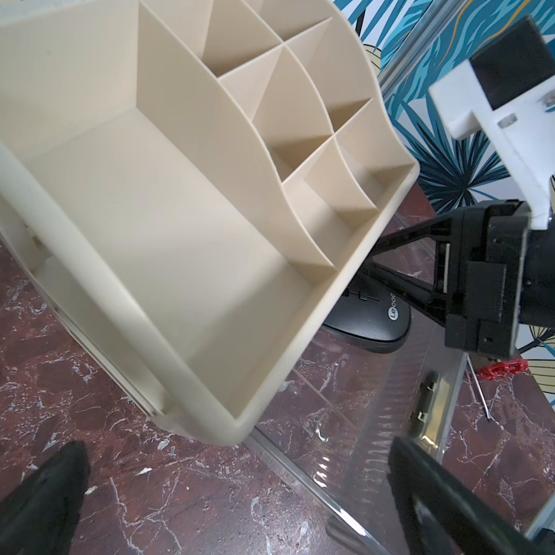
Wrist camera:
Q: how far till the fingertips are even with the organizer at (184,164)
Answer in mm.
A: 114 mm
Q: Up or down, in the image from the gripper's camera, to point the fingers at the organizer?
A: Up
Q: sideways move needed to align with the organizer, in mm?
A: 29 mm left
